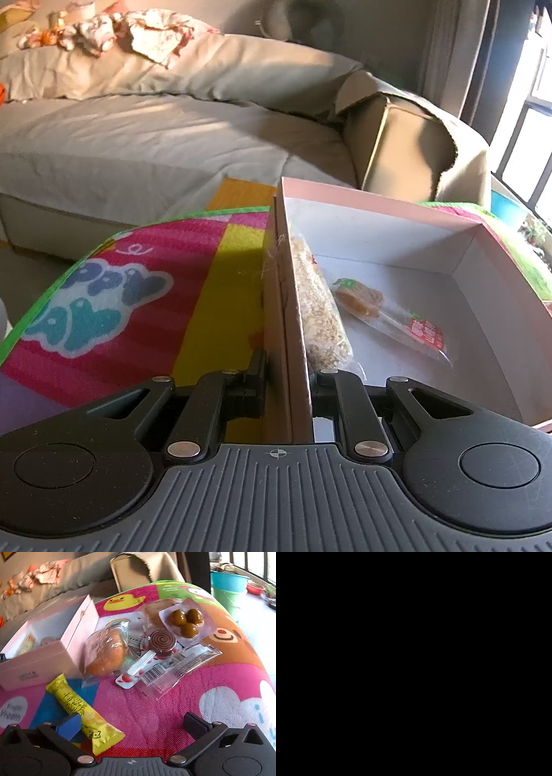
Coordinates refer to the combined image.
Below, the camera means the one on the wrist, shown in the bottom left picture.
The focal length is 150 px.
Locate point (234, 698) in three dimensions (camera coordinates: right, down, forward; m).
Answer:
(0.106, 0.036, 0.145)

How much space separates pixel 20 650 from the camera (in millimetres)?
292

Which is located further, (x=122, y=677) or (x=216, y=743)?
(x=122, y=677)

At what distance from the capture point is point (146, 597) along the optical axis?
40.6 cm

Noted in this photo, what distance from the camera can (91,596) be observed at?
0.832m

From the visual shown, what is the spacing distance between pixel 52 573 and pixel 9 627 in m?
0.642

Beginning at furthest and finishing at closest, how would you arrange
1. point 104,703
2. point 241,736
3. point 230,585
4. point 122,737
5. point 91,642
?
point 230,585
point 91,642
point 104,703
point 122,737
point 241,736

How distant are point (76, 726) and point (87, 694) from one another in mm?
92

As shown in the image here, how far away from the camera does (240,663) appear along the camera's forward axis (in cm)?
18.0

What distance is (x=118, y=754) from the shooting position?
131mm

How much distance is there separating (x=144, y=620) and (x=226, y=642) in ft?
0.464

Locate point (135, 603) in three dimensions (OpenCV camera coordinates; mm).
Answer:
(-7, -163, 397)

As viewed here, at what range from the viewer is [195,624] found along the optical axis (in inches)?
8.97

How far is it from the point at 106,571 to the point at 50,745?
133.1 cm

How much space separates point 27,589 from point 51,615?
1.360 meters

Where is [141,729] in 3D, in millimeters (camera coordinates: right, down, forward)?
(5, 65, 149)

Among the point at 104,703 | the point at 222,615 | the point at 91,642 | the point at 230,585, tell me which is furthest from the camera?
the point at 230,585

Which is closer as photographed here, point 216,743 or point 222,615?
point 216,743

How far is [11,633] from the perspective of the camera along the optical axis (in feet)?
3.040

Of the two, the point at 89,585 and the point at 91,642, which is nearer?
the point at 91,642

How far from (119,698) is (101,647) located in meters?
0.070

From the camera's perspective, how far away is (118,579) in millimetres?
633

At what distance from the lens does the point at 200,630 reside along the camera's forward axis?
8.92 inches
